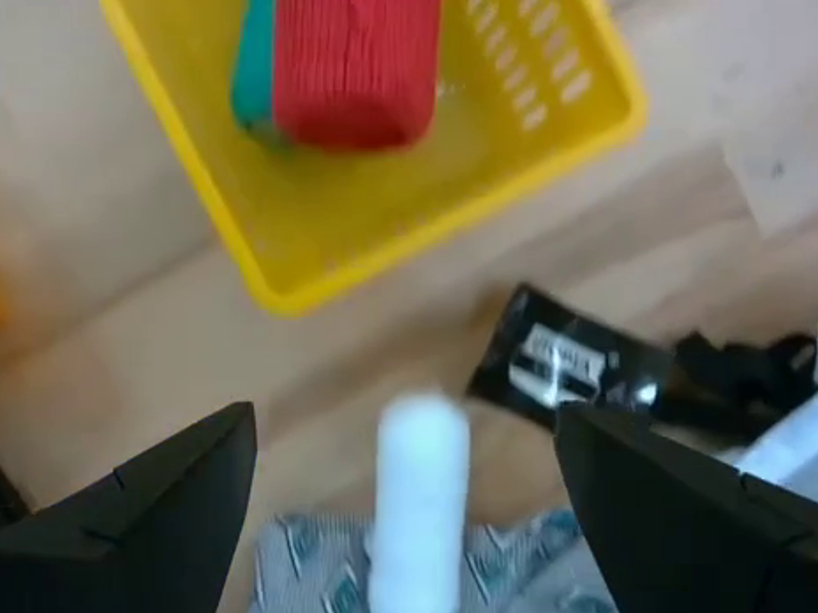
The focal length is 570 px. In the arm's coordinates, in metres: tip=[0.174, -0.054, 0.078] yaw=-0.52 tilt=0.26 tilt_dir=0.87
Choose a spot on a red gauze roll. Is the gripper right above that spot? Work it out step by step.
Red gauze roll: pixel (355, 44)
Going straight down, the gripper lands at: (374, 352)
Error right in the picture ≈ -0.009 m
Error up in the picture ≈ 0.078 m
Picture right, in the arm's axes = (cos(yaw), sin(yaw)) = (cos(-0.52), sin(-0.52)) = (0.868, -0.497)
Picture up, in the arm's axes = (-sin(yaw), cos(yaw)) = (0.497, 0.868)
Move = error right * picture right + error up * picture up = -0.009 * (0.868, -0.497) + 0.078 * (0.497, 0.868) = (0.031, 0.072) m
New position = tip + move = (0.174, -0.054) + (0.031, 0.072) = (0.205, 0.018) m
Distance to move = sqrt(0.031^2 + 0.072^2) = 0.078 m
Lined up (within 0.02 m)? 0.078 >= 0.02, so no
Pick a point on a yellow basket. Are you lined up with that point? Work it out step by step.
Yellow basket: pixel (323, 217)
Going straight down, the gripper lands at: (374, 352)
Error right in the picture ≈ -0.018 m
Error up in the picture ≈ 0.047 m
Picture right, in the arm's axes = (cos(yaw), sin(yaw)) = (cos(-0.52), sin(-0.52)) = (0.868, -0.497)
Picture up, in the arm's axes = (-sin(yaw), cos(yaw)) = (0.497, 0.868)
Move = error right * picture right + error up * picture up = -0.018 * (0.868, -0.497) + 0.047 * (0.497, 0.868) = (0.008, 0.050) m
New position = tip + move = (0.174, -0.054) + (0.008, 0.050) = (0.182, -0.004) m
Distance to move = sqrt(0.008^2 + 0.050^2) = 0.051 m
Lined up (within 0.02 m)? 0.051 >= 0.02, so no
